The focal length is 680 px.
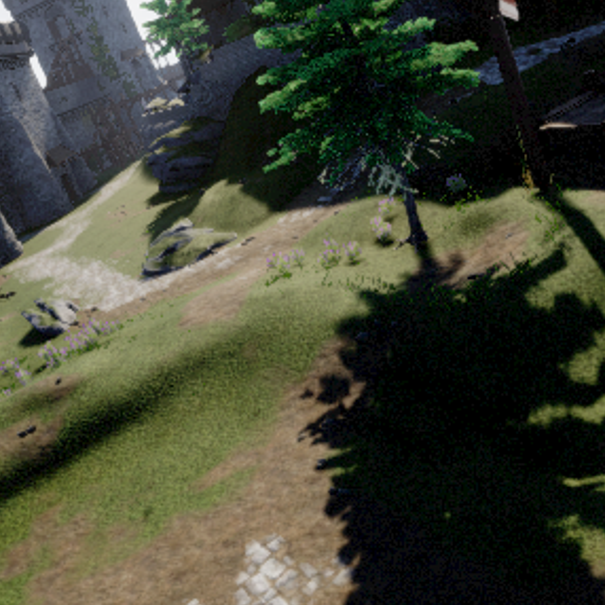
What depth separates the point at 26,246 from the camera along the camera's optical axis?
47.6 metres

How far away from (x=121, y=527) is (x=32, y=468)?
12.2 ft

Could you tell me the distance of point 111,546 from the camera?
13115 mm

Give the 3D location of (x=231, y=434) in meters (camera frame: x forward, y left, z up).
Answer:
(15.28, 1.64, -2.82)

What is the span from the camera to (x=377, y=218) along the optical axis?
70.4 feet

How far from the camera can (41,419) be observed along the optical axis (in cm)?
1696

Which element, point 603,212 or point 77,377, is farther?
point 77,377

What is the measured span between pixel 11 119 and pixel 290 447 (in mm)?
48786

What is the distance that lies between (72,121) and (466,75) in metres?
60.2

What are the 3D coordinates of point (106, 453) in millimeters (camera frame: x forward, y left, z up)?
(16076, 4681, -3504)

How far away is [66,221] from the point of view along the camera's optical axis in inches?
2033

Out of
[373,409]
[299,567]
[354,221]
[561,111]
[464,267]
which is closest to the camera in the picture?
[299,567]

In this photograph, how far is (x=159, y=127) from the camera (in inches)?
2197

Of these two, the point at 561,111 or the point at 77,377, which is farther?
the point at 561,111

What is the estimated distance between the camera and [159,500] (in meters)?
14.0

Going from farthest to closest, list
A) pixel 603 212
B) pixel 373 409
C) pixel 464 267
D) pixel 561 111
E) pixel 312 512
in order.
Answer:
pixel 561 111 → pixel 464 267 → pixel 603 212 → pixel 373 409 → pixel 312 512

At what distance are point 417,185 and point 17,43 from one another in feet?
161

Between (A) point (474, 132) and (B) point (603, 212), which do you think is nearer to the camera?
(B) point (603, 212)

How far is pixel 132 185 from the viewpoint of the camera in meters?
56.6

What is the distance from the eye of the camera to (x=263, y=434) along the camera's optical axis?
1477cm

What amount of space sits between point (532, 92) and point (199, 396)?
16.8 m

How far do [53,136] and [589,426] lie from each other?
192ft

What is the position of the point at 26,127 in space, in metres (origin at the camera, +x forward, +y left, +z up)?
(54.38, 23.83, 15.04)
